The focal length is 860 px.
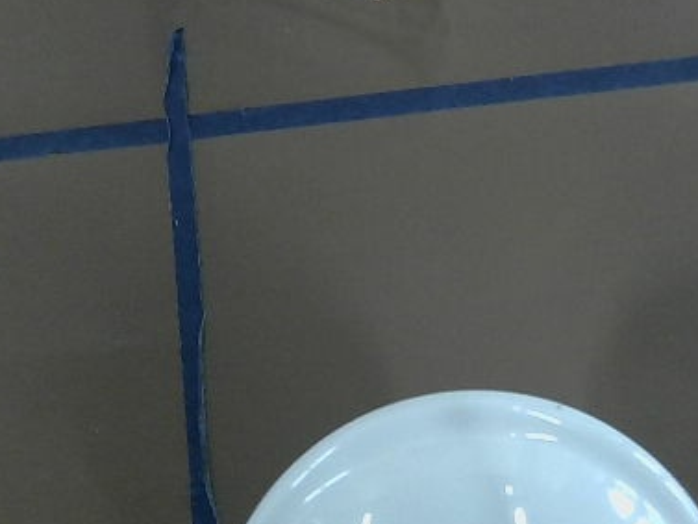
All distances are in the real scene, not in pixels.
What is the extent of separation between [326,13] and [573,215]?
122 millimetres

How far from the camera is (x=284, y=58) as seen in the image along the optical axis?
0.34 m

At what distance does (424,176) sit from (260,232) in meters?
0.07

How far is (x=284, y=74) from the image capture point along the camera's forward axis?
1.099ft

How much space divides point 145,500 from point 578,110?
21.4 cm

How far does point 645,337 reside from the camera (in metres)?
0.30

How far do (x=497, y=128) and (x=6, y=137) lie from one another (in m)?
0.19

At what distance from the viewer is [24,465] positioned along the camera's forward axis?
1.054 ft

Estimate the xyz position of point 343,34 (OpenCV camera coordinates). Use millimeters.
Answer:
(-2, -87, 335)

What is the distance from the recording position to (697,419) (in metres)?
0.29

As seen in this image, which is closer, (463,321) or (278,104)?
(463,321)

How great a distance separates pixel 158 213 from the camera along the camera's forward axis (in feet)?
1.09

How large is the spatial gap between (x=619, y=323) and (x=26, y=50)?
0.813 ft

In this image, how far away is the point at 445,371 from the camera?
12.13 inches

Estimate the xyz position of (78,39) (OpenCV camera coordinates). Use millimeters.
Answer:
(-103, -85, 347)

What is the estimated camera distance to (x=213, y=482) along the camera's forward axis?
0.31 meters

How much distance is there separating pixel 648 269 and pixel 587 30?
0.09m

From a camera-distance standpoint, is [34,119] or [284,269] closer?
[284,269]

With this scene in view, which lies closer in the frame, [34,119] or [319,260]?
[319,260]

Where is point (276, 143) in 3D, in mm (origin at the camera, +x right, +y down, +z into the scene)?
(-27, -44, 331)

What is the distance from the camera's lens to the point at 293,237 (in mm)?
323
